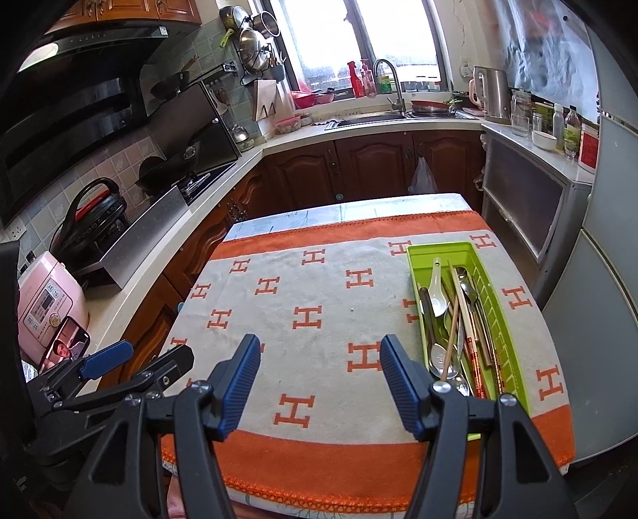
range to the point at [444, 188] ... 41.8 inches
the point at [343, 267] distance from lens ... 17.7 inches
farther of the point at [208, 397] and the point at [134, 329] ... the point at [134, 329]
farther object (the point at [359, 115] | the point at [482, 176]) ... the point at [359, 115]
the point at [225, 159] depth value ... 40.1 inches
